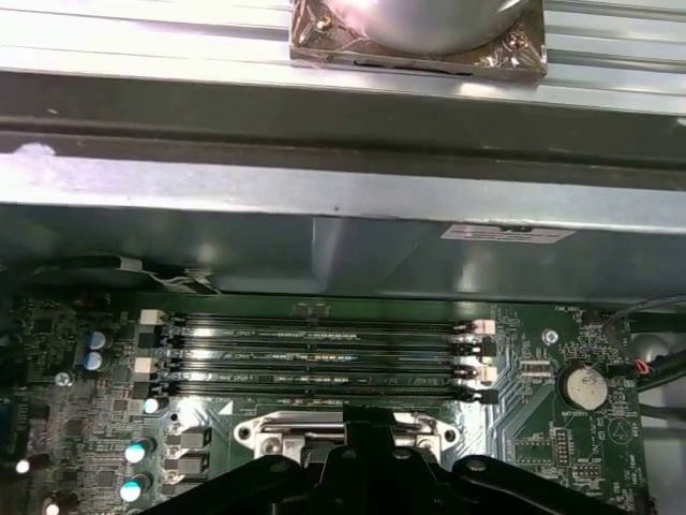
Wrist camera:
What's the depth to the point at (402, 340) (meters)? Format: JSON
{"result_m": 0.205}

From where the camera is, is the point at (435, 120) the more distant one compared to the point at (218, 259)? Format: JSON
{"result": false}

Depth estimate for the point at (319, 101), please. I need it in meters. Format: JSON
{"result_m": 0.061}

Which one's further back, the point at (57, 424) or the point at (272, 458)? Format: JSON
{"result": "point at (57, 424)"}

